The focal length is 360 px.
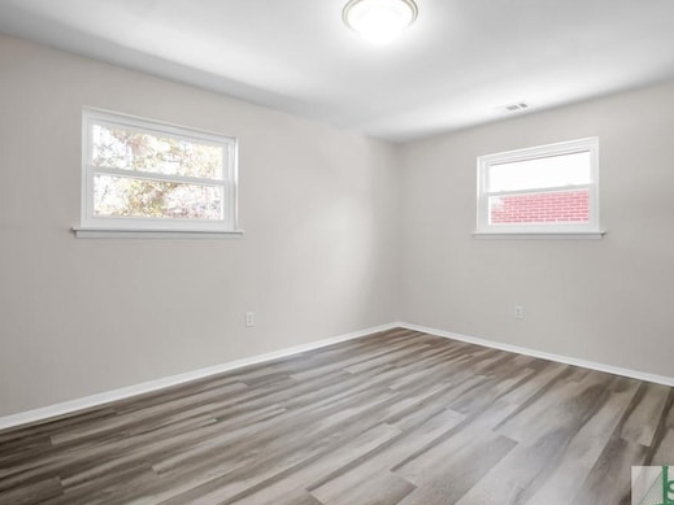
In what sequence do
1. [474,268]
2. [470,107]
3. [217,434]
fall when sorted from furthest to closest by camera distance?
1. [474,268]
2. [470,107]
3. [217,434]

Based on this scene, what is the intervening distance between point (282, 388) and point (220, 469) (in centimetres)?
101

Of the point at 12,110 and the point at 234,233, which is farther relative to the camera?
the point at 234,233

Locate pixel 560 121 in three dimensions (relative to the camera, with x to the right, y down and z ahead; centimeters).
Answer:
(216, -127, 339)

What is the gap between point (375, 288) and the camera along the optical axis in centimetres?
462

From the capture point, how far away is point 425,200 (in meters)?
4.57

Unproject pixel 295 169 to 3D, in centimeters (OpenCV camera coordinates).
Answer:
(-43, -87, 378)

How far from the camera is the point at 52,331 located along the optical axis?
249cm

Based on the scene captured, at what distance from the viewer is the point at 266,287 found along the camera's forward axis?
11.7 ft

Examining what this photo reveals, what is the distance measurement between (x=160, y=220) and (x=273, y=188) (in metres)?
1.08

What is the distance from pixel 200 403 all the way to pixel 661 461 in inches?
109

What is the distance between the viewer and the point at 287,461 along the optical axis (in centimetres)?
193

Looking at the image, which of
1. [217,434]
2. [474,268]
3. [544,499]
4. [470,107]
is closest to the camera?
[544,499]

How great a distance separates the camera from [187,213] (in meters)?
3.16

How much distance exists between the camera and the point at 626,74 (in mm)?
2675

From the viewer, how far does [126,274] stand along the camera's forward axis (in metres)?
2.78

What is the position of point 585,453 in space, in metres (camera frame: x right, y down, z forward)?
(1.35, 1.09, 1.94)

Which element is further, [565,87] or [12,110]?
[565,87]

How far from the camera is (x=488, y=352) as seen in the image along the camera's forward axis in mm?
3740

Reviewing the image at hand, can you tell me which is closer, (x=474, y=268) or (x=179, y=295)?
(x=179, y=295)

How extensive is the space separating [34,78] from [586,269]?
4.55m

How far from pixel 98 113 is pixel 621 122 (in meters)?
4.23

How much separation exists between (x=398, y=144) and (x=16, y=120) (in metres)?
3.86
